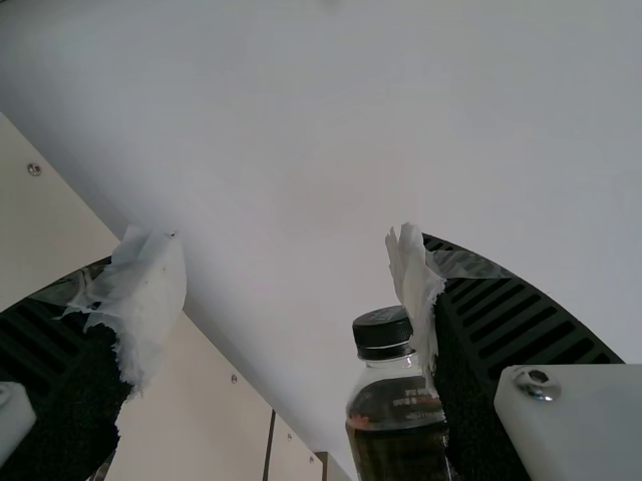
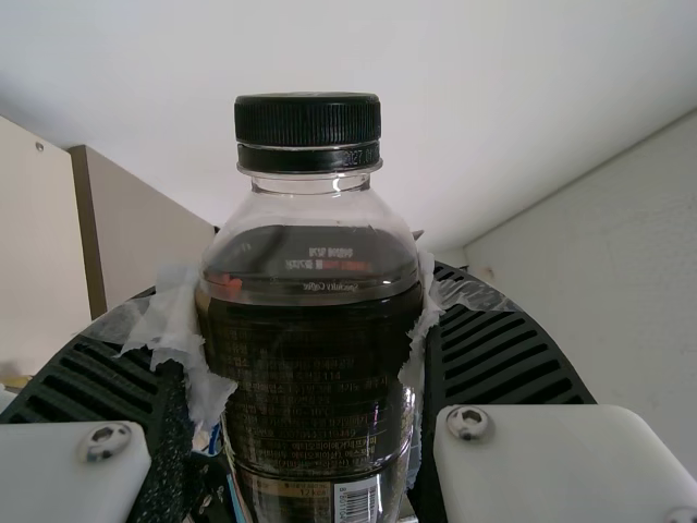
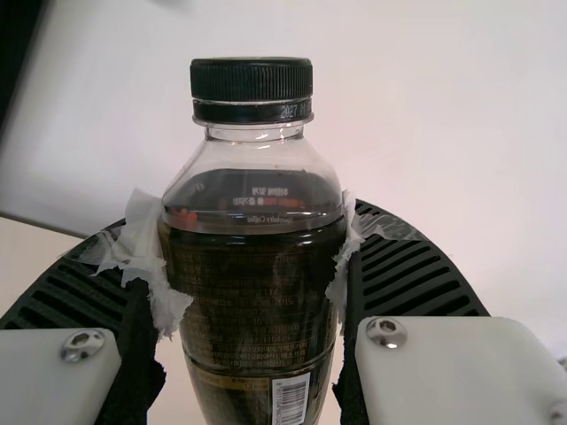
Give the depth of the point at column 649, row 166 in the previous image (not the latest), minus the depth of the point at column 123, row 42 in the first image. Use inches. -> 34.9 inches.
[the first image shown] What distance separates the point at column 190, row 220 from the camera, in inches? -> 20.1 inches.
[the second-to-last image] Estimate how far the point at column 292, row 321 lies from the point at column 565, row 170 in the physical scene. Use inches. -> 59.0 inches.
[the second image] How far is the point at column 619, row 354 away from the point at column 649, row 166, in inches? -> 25.4 inches.
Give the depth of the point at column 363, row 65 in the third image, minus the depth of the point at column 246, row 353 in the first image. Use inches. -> -12.6 inches.
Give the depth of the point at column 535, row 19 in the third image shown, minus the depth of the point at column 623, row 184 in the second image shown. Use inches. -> -38.6 inches.
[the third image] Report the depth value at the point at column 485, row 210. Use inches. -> 22.3 inches.
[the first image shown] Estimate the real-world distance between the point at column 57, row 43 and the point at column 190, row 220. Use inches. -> 9.1 inches.
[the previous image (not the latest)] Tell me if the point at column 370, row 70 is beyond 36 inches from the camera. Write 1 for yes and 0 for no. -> 0
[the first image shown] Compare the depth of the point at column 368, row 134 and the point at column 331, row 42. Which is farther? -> The point at column 368, row 134.
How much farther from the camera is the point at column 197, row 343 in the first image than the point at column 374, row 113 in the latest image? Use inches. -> 5.9 inches.
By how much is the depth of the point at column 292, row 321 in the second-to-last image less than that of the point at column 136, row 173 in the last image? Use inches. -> 14.1 inches.
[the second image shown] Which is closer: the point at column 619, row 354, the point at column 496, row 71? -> The point at column 496, row 71.
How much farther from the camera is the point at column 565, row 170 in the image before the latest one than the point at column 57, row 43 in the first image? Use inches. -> 39.5 inches.
